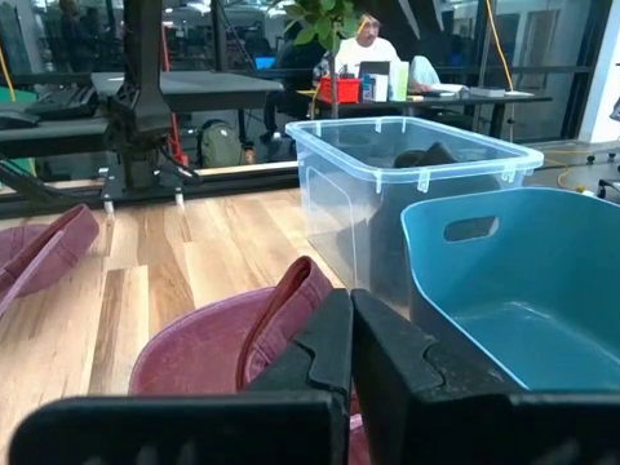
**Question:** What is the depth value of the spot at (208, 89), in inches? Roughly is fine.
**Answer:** 44

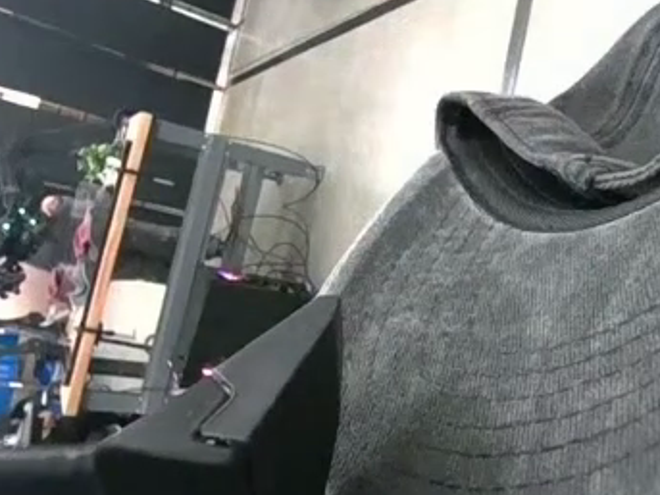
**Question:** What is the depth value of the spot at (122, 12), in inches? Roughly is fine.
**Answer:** 158

